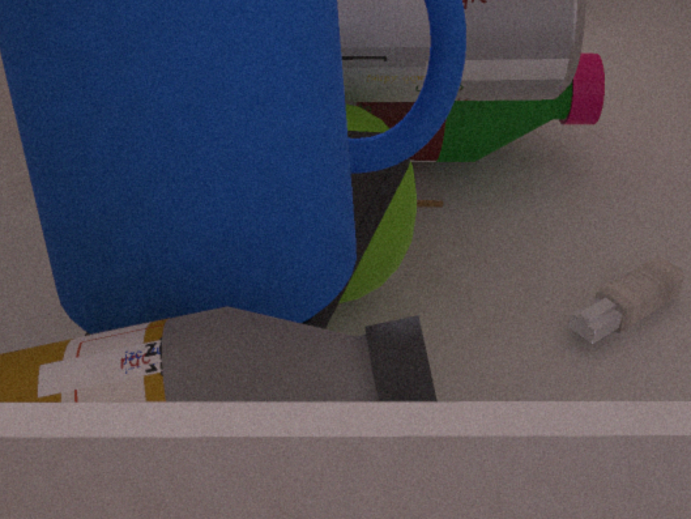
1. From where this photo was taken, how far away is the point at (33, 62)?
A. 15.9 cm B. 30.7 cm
B
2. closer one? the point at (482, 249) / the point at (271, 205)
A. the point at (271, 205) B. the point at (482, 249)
A
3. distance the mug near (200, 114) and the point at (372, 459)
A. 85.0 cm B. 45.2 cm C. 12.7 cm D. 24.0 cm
C
